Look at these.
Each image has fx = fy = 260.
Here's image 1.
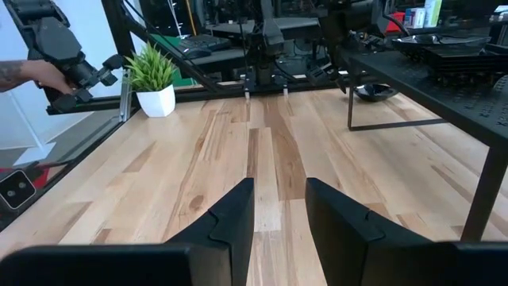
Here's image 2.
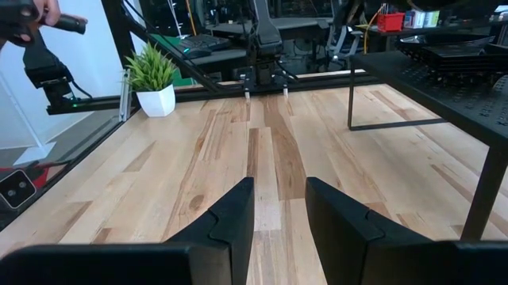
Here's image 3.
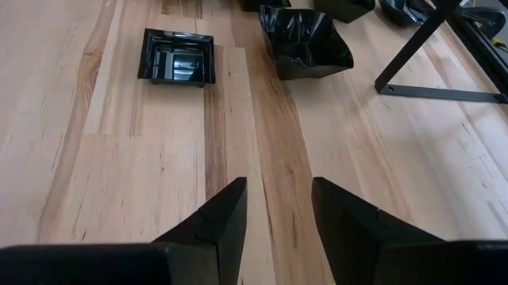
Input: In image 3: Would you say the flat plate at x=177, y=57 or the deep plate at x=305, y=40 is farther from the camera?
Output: The deep plate is further.
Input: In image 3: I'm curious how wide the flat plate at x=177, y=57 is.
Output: About 2.5 inches across.
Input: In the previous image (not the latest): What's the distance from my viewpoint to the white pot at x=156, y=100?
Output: Around 24.3 inches.
